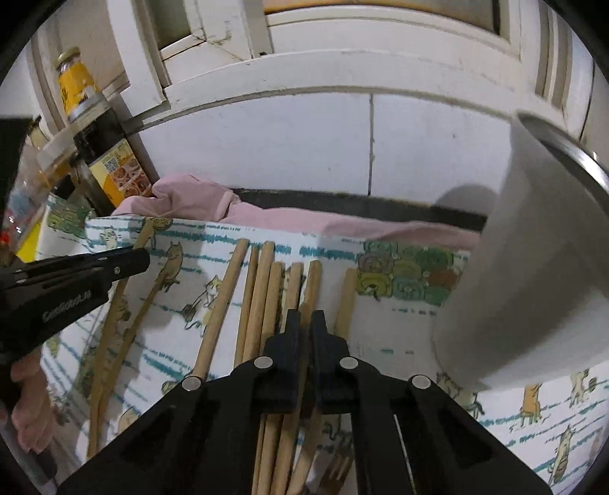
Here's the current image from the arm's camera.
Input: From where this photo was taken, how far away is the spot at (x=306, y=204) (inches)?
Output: 7.9 in.
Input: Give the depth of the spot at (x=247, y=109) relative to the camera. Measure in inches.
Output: 6.1 in.
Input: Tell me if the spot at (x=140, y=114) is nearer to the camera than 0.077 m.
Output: No.
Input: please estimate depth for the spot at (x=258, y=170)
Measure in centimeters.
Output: 20.3 cm.
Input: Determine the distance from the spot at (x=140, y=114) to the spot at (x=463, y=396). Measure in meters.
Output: 0.372 m.
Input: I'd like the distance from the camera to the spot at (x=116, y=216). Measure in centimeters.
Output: 18.6 cm.
